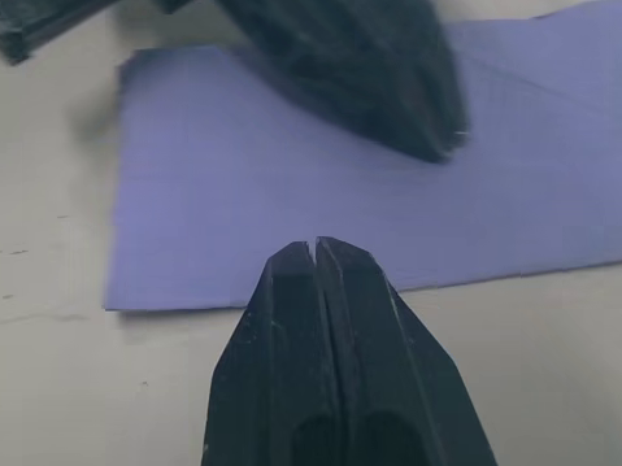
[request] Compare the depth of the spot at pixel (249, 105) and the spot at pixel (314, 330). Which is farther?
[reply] The spot at pixel (249, 105)
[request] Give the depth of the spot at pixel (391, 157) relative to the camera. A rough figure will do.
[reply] 12 centimetres
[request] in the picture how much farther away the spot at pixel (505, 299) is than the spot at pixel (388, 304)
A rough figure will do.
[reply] 4 centimetres
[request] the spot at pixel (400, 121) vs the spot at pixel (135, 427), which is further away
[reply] The spot at pixel (400, 121)
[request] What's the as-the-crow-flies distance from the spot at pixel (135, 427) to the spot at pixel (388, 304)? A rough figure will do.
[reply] 6 centimetres
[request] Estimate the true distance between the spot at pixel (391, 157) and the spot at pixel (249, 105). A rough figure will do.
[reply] 4 centimetres
